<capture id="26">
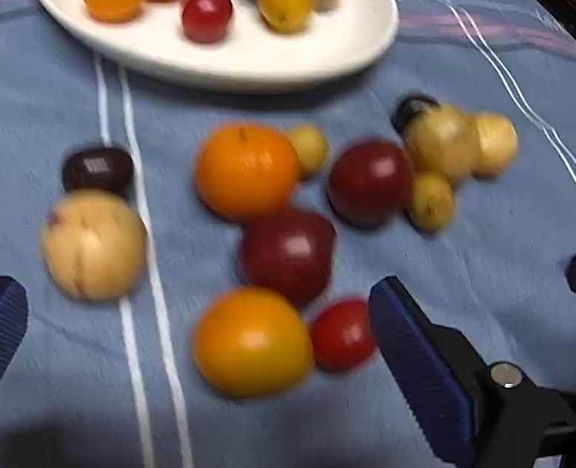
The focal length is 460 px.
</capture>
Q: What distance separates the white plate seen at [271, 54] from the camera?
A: 262 mm from the camera.
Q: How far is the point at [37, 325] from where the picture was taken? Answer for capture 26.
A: Approximately 149 mm.
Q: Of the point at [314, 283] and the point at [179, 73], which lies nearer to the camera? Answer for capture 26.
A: Closer: the point at [314, 283]
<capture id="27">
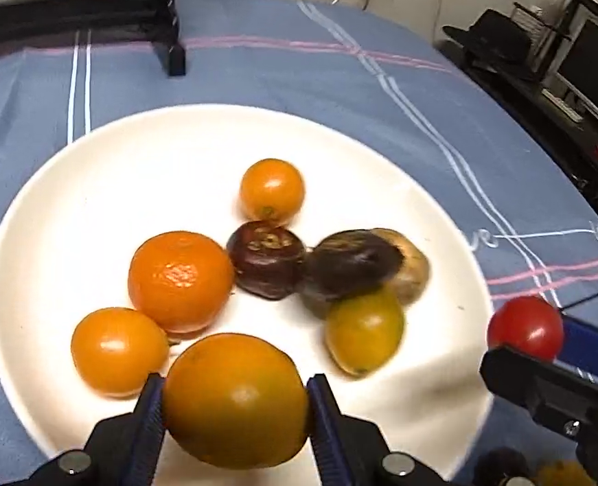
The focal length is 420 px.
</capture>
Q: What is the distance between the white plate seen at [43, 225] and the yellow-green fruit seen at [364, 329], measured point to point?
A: About 161 mm.
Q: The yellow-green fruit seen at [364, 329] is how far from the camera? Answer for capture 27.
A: I'd estimate 179 mm.
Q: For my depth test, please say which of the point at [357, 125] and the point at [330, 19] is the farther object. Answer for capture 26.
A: That's the point at [330, 19].
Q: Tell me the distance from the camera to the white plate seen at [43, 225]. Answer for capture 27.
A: Its depth is about 181 mm.
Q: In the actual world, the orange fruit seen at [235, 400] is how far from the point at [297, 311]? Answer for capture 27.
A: Just about 119 mm.
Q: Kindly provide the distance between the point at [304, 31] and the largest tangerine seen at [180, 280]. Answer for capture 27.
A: Approximately 422 mm.
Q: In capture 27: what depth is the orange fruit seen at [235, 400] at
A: It's about 95 mm away.
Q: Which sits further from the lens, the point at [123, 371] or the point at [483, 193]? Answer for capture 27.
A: The point at [483, 193] is more distant.
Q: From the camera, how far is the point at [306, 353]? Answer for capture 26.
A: Roughly 153 mm.
